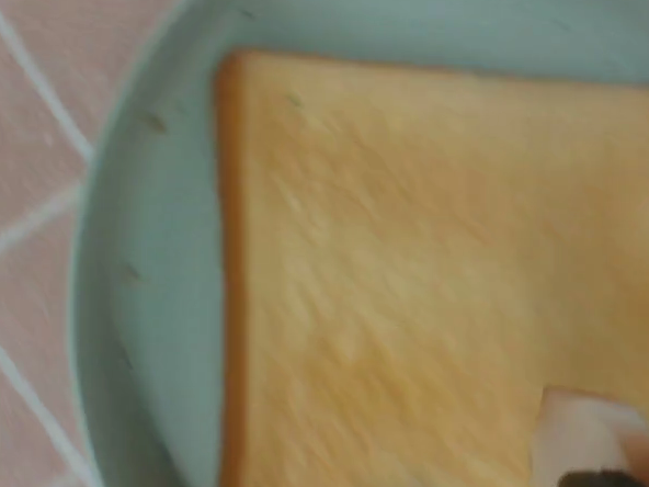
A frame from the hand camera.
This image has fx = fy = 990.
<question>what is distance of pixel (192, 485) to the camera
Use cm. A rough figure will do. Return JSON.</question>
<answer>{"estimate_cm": 22}</answer>
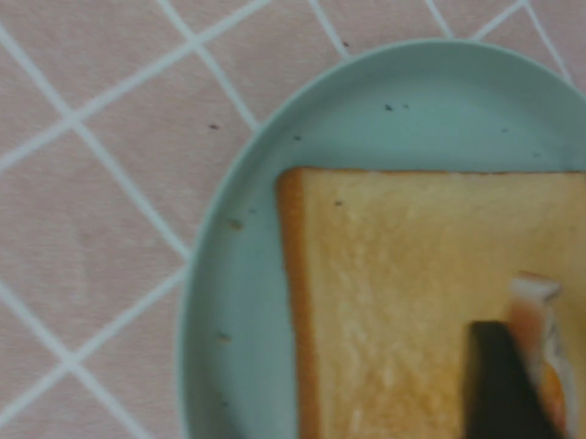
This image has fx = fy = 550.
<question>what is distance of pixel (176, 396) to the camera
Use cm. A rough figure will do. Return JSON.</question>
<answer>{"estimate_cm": 17}</answer>
